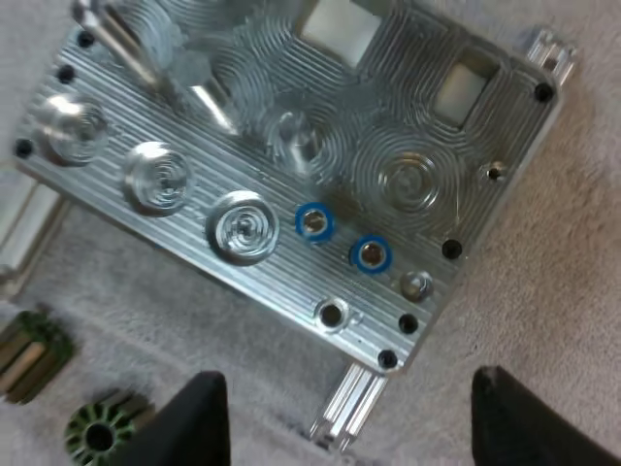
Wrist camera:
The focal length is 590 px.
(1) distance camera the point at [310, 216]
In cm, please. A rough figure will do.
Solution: 31 cm.
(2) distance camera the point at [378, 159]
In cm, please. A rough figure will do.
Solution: 31 cm.
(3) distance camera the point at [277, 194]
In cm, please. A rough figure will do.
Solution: 31 cm.
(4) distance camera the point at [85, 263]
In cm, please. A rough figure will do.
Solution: 37 cm.
